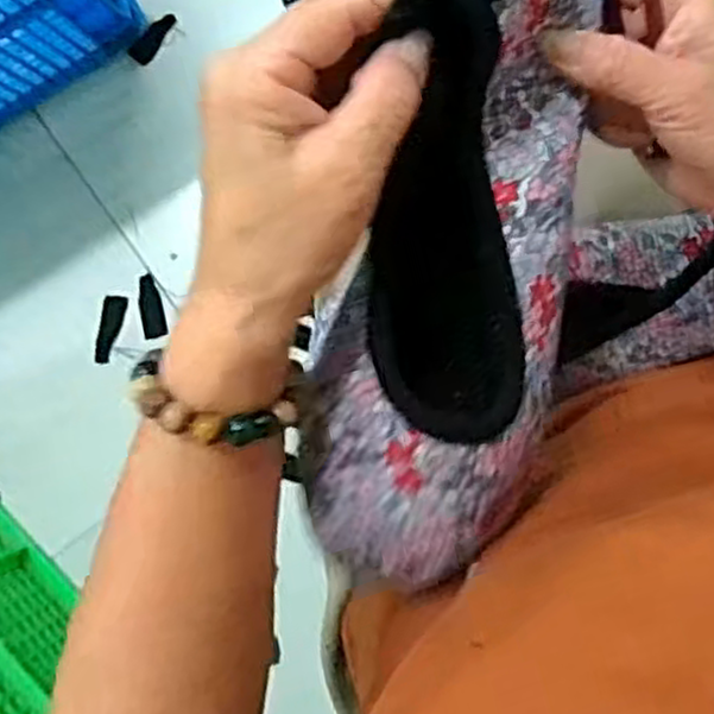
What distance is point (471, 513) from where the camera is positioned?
335 millimetres

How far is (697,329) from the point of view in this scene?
1.395 ft

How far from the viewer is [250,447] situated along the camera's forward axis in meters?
0.30

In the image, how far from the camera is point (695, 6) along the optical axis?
28.2 cm

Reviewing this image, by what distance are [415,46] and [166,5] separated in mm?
812

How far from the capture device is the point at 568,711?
24.9 cm

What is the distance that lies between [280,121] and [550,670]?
0.580ft

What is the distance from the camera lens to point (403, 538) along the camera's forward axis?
1.105 feet

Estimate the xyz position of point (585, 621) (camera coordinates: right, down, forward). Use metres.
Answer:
(0.070, 0.078, 0.269)

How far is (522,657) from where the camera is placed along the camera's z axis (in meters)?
0.26

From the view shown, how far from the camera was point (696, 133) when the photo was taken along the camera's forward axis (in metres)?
0.28

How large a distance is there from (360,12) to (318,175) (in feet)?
0.17

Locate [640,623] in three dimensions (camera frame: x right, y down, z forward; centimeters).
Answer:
(8.6, 7.7, 26.3)

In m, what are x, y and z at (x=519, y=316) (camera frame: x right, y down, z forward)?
(0.062, -0.016, 0.316)

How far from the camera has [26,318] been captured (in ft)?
3.33
